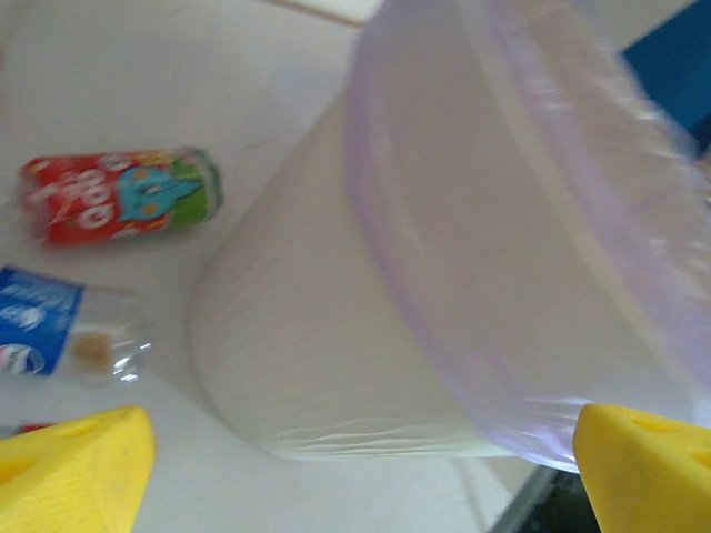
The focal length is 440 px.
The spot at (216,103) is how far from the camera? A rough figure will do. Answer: approximately 454 mm
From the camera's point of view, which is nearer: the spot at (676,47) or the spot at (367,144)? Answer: the spot at (367,144)
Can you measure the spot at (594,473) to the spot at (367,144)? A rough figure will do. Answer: approximately 116 mm
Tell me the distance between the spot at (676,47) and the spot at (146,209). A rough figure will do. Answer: approximately 735 mm
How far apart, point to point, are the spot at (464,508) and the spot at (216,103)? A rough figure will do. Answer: approximately 493 mm
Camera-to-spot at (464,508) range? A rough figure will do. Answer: approximately 447 mm
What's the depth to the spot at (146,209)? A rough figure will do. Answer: approximately 307 mm
